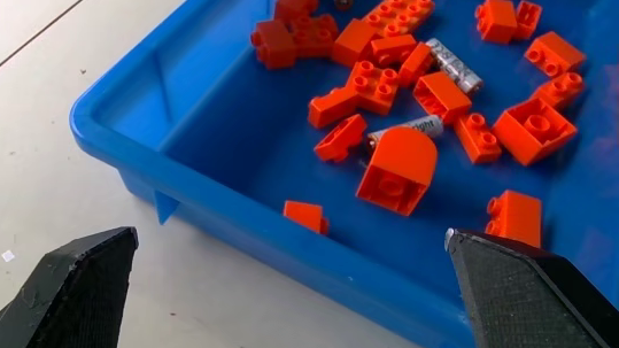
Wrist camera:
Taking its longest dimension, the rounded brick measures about 0.044 meters.
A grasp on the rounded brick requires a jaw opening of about 0.030 meters.
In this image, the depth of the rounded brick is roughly 0.228 meters.
